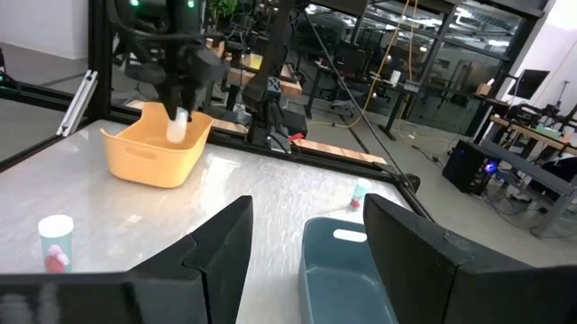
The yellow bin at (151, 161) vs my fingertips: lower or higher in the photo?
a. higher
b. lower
a
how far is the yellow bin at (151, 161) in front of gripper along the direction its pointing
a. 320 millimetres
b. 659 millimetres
a
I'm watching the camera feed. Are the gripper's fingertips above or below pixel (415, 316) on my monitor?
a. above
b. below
a
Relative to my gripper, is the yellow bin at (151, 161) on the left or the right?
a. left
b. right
a
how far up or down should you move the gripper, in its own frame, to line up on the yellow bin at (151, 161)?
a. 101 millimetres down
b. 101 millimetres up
a
